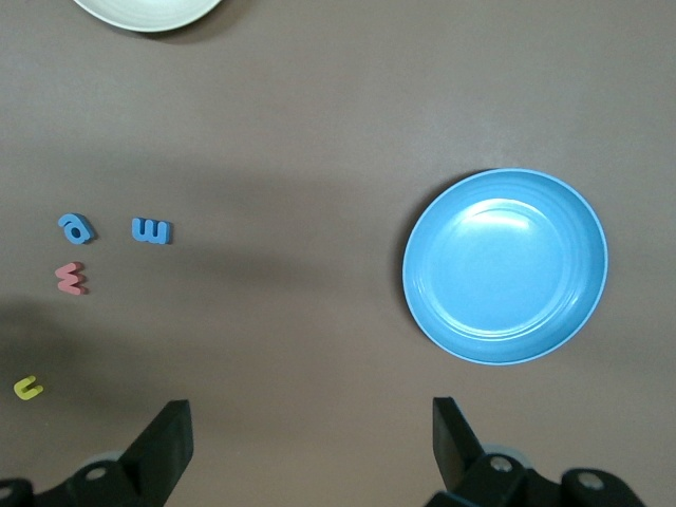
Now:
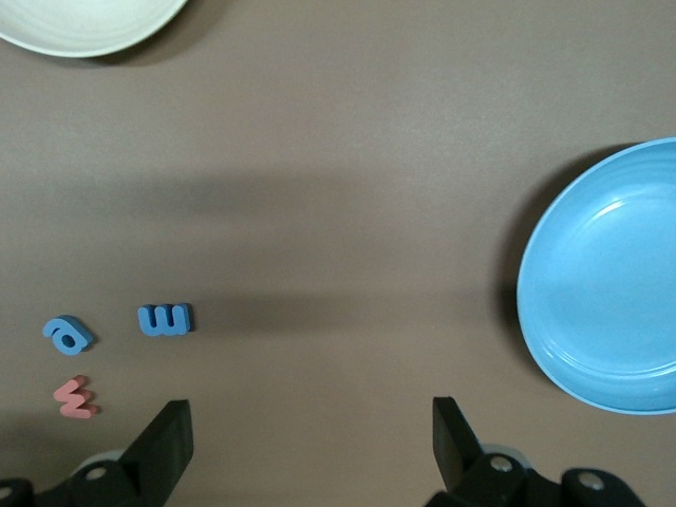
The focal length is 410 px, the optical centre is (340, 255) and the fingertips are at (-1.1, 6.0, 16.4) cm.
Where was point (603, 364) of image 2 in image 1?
[466, 327]
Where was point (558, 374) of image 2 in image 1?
[433, 331]
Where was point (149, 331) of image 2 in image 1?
[137, 236]
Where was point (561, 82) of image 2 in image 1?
[462, 116]
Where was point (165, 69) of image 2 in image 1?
[190, 51]
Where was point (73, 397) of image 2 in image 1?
[69, 276]
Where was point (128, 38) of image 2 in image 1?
[168, 23]
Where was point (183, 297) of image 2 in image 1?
[168, 217]
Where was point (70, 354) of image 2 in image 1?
[74, 243]
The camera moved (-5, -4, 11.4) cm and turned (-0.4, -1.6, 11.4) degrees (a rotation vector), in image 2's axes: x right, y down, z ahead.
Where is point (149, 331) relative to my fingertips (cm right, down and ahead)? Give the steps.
Same point in image 1: (137, 236)
Lens distortion: small
Without the rotation = (137, 236) rotated by (0.4, 1.6, -11.4) degrees = (151, 272)
Shift in y = 272 - 331 = -59 px
Pixels from centre = 272 - 255 = 17 px
Depth = (focal length * move down - pixels from centre * move ahead) / shift = (410 * (-4) - 17 * 11.4) / (-59) = (-1640 - 193.8) / (-59) = -1833.8 / (-59) = 31.1 cm
Right of the camera = (x - centre x) * depth / focal length = (149 - 340) * 31.1 / 410 = -14.5 cm
Down from the camera = (y - centre y) * depth / focal length = (331 - 255) * 31.1 / 410 = 5.8 cm
From the fingertips = (right, down, depth) - fingertips = (-14.5, 5.8, 31.1) - (-1.1, 6.0, 16.4) = (-13.4, -0.2, 14.7) cm
Between the fingers? no
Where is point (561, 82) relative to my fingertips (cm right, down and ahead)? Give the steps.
Same point in image 1: (462, 116)
Lens distortion: small
Without the rotation = (462, 116) rotated by (0.4, 1.6, -11.4) degrees = (444, 89)
Shift in x = 444 - 561 = -117 px
Pixels from centre = 444 - 340 = 104 px
Depth = (focal length * move right - pixels from centre * move ahead) / shift = (410 * (-5) - 104 * 11.4) / (-117) = (-2050 - 1185.6) / (-117) = -3235.6 / (-117) = 27.7 cm
Right of the camera: about 15.1 cm
Down from the camera: about -11.8 cm
From the fingertips = (right, down, depth) - fingertips = (15.1, -11.8, 27.7) - (-1.1, 6.0, 16.4) = (16.2, -17.8, 11.3) cm
Between the fingers? no
